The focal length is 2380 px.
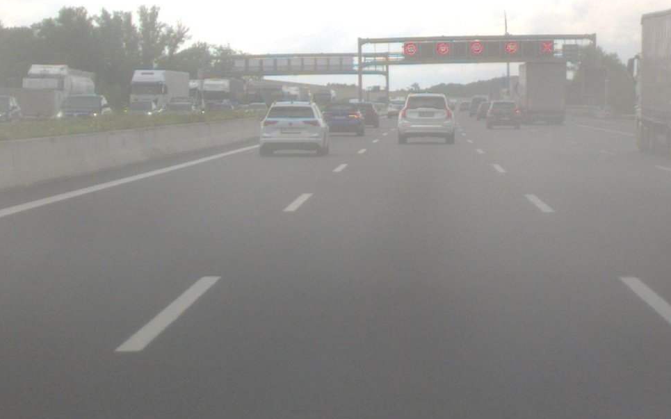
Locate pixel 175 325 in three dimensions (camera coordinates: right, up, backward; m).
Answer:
(-1.06, -0.76, -15.91)

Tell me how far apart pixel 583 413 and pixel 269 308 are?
5737mm

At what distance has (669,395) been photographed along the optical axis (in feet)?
39.9

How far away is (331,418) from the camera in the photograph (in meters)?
11.3

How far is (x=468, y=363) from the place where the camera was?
13632 mm

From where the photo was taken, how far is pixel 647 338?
48.6 feet

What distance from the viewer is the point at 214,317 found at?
16.8m

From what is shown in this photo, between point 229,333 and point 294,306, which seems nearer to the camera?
point 229,333

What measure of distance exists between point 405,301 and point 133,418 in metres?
6.73

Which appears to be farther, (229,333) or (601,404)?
(229,333)

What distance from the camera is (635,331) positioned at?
15532 millimetres

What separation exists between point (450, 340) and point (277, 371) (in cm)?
181

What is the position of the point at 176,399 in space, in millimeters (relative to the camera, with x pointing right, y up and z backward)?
(-792, -944, -12011)

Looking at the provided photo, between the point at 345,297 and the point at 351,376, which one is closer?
the point at 351,376

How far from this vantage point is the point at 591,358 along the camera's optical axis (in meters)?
13.9

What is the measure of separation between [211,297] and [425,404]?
623 cm

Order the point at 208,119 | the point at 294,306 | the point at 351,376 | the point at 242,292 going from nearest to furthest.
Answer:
the point at 351,376, the point at 294,306, the point at 242,292, the point at 208,119

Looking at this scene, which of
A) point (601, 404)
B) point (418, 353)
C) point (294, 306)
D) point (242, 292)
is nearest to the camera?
point (601, 404)

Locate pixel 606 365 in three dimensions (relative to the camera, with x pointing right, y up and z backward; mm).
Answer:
(1559, -888, -13675)

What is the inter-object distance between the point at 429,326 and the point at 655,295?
3.16 metres

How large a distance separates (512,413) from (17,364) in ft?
10.8

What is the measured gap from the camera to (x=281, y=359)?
13.7 metres

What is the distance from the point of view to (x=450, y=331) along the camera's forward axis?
1538 centimetres
